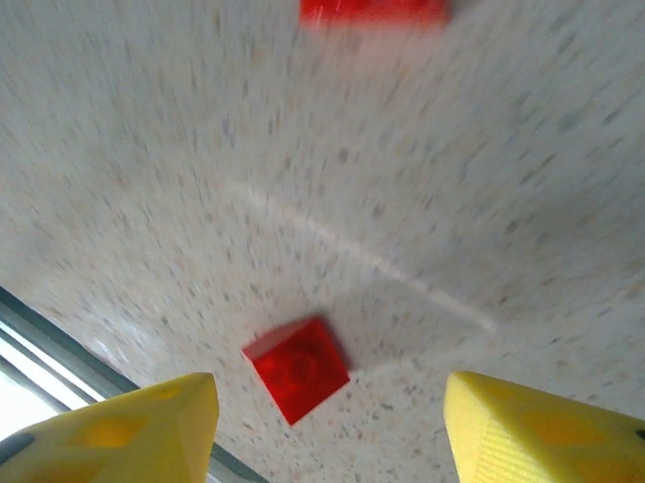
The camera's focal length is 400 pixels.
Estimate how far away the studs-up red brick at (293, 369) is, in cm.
16.1
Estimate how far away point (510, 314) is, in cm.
13.9
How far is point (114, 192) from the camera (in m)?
0.196
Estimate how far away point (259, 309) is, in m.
0.184
